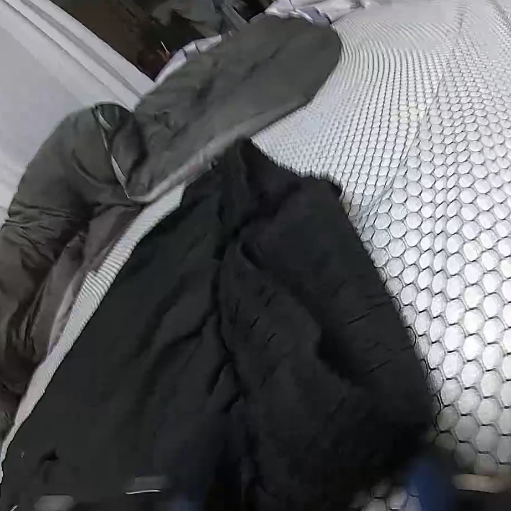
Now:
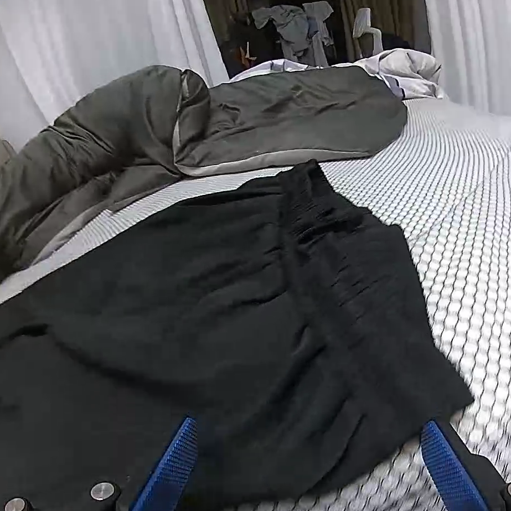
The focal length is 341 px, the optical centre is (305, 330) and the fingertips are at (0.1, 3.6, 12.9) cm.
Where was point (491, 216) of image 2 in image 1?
[468, 116]
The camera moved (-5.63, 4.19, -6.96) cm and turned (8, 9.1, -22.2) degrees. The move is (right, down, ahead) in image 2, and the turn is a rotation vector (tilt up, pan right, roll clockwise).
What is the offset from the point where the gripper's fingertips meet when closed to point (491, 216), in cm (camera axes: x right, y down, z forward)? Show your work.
Match in image 1: (468, 116)
Lens distortion: too large to triangulate
Depth by eye ≈ 27.3 cm
Right of the camera ≈ 17.4 cm
Down from the camera ≈ -10.8 cm
From the fingertips = (right, down, depth) − fingertips = (17.4, -10.8, 27.3) − (0.1, 3.6, 12.9) = (17.3, -14.4, 14.4) cm
Between the fingers? no
